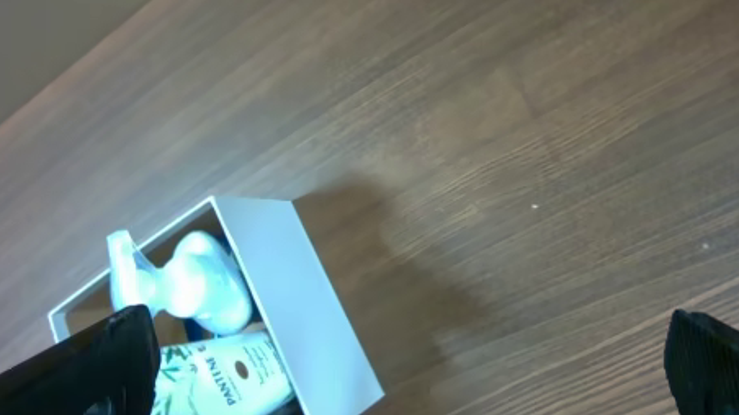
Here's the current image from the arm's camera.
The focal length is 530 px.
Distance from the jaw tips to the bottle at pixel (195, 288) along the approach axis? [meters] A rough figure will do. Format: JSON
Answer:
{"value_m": 0.21}
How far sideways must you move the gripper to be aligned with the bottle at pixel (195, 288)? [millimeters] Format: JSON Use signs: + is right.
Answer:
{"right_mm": -155}
